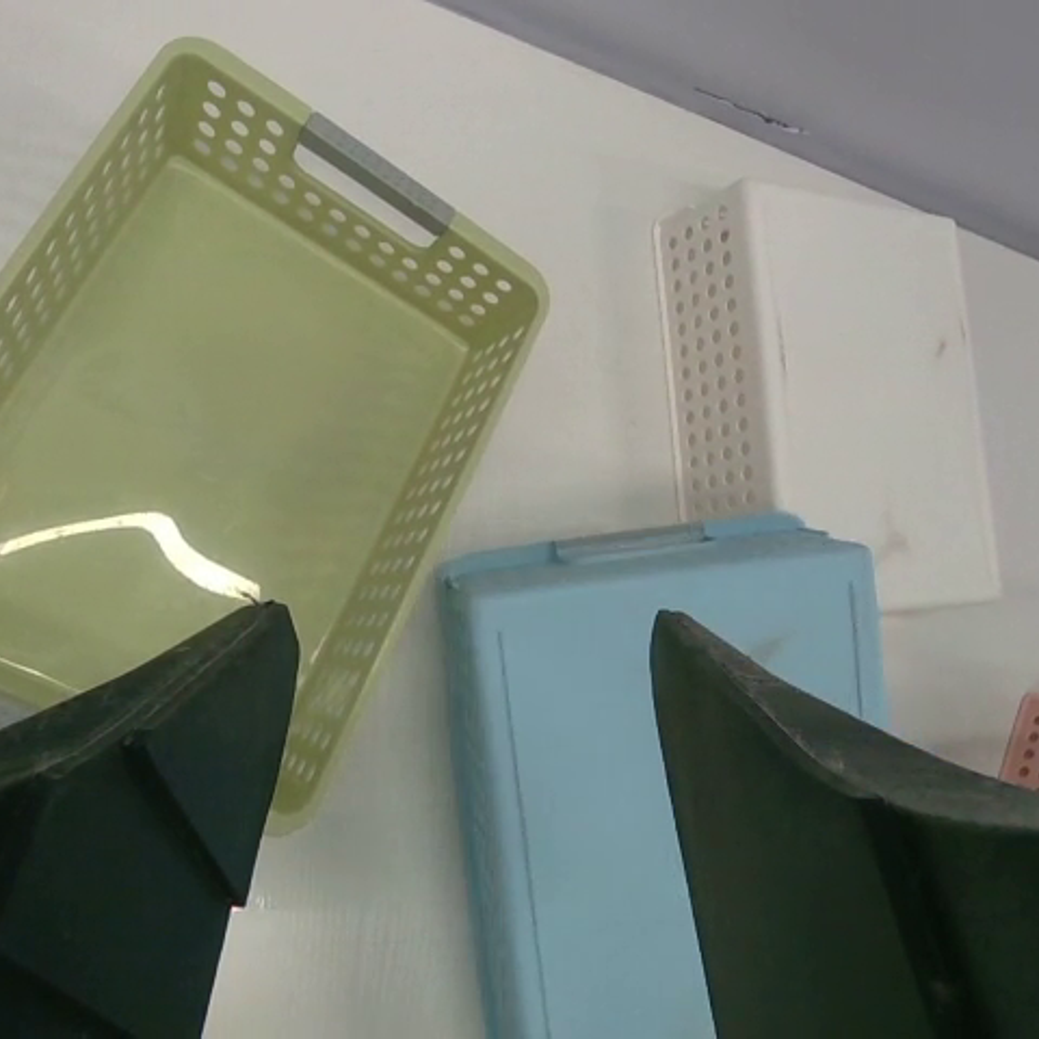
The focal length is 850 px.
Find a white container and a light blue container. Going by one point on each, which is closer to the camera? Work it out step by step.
White container: at (814, 308), depth ≈ 51.2 cm
Light blue container: at (579, 886), depth ≈ 37.5 cm
Comparison: 37.5 < 51.2
Answer: light blue container
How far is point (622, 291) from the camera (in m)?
0.557
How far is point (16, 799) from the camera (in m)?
0.068
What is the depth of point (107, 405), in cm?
41.5
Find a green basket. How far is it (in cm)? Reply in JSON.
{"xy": [217, 395], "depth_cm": 43.8}
